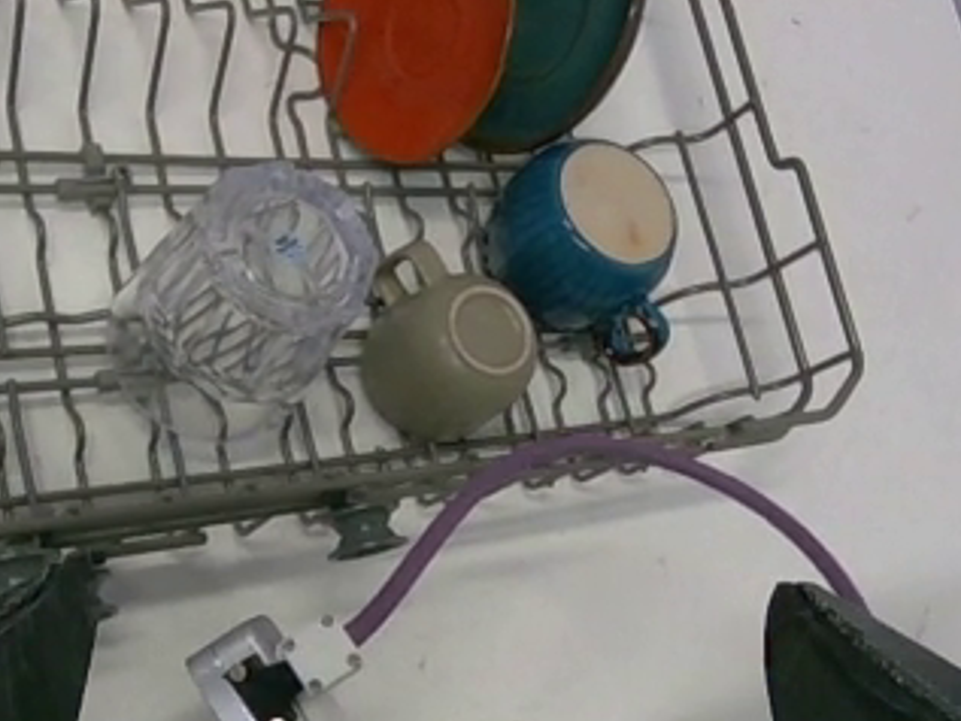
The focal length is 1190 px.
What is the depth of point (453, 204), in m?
0.58
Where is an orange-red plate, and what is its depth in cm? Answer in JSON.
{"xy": [419, 10], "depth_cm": 51.8}
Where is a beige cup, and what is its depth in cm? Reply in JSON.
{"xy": [453, 343], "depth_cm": 48.5}
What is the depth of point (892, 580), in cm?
67.6
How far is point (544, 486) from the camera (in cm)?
56.8
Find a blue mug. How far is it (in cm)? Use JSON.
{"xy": [586, 222], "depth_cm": 52.8}
